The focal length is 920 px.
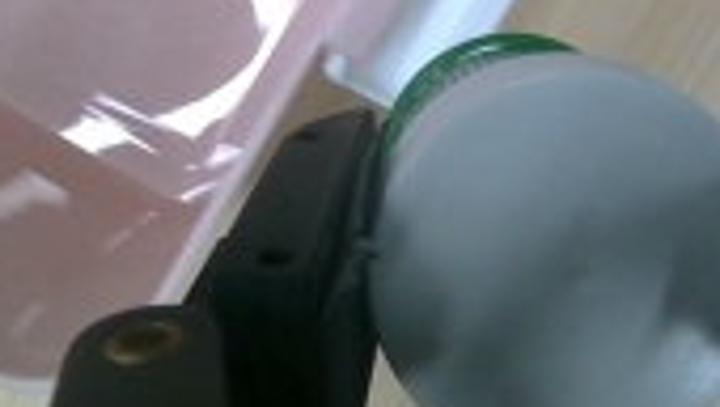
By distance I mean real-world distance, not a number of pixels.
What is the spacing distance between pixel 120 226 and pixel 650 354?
22.2cm

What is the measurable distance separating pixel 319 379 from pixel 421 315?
1.6 cm

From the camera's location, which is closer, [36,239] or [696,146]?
[696,146]

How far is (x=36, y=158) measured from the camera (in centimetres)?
29.3

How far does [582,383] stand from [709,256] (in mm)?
17

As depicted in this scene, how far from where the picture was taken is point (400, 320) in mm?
90

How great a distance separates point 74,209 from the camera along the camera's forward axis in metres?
0.28

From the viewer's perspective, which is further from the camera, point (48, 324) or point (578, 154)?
point (48, 324)

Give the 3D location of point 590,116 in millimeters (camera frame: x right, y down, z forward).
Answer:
(22, -8, 85)

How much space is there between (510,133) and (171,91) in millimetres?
234

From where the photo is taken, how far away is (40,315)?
0.22 m

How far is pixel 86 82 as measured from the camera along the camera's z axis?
305 mm

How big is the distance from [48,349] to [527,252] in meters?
0.15

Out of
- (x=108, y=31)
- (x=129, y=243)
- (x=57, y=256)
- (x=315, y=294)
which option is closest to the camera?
(x=315, y=294)

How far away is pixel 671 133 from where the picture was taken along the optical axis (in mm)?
85

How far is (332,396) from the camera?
79mm

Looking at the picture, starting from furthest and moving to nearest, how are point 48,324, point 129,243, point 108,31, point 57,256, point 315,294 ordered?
point 108,31, point 129,243, point 57,256, point 48,324, point 315,294

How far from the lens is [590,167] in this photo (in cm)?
8.5

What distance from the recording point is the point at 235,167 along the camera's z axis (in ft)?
0.98

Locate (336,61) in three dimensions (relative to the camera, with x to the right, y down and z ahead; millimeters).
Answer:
(-4, -28, 181)

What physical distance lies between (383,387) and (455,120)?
25.6cm

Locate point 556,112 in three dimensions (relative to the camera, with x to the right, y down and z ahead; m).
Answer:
(0.019, -0.009, 0.085)
